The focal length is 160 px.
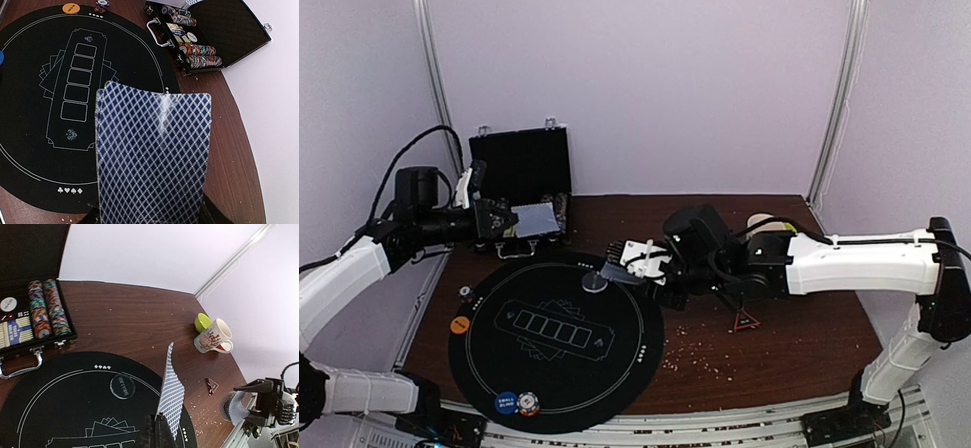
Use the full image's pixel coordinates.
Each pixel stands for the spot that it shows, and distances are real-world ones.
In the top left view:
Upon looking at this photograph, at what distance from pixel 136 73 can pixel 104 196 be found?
1.027ft

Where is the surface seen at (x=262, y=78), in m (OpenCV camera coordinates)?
(0.377, -0.111, 0.443)

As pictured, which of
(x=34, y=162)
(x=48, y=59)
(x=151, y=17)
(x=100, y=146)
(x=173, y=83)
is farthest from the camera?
(x=151, y=17)

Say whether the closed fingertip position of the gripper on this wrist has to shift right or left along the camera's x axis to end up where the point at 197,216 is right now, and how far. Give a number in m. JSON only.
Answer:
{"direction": "right", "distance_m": 0.022}

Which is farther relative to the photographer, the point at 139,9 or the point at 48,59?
the point at 139,9

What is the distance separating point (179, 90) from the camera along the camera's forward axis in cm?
39.7

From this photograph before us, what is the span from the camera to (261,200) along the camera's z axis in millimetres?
440

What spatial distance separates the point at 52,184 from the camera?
195 mm

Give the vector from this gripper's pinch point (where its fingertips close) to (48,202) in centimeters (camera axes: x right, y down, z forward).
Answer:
(-16.1, 8.8, 8.8)

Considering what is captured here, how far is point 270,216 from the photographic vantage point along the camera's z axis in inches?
16.34

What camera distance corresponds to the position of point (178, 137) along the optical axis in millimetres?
75

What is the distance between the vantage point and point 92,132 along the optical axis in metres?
0.26

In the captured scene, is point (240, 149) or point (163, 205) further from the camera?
point (240, 149)

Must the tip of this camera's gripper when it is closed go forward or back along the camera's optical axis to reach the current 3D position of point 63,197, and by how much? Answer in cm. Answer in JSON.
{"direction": "forward", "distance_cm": 10.4}

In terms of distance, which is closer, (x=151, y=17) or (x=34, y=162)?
(x=34, y=162)

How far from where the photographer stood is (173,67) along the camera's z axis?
1.381 ft

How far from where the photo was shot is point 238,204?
371 millimetres

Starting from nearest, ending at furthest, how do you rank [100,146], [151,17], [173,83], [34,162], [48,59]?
[100,146], [34,162], [48,59], [173,83], [151,17]

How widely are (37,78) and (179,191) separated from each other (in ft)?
0.97

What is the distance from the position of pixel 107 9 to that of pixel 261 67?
1.737ft

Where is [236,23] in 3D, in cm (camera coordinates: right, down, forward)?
(30.1, -30.6, 44.4)

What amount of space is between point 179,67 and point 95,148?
1.002 feet

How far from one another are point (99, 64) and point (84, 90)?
0.07m

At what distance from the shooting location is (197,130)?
0.07 metres

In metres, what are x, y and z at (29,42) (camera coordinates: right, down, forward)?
(-0.257, -0.144, 0.244)

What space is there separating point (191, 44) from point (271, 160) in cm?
48.7

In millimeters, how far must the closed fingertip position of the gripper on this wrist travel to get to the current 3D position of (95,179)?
179
